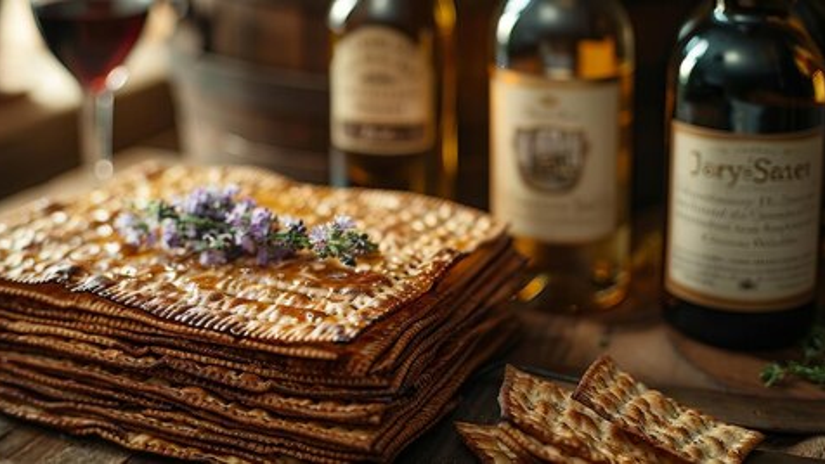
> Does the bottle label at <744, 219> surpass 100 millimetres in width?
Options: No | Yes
No
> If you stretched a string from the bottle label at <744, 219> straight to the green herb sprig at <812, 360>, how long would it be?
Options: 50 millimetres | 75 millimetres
75 millimetres
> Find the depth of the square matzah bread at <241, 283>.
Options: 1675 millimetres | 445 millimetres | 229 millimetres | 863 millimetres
863 millimetres
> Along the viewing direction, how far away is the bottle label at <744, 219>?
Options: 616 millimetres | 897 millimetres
897 millimetres
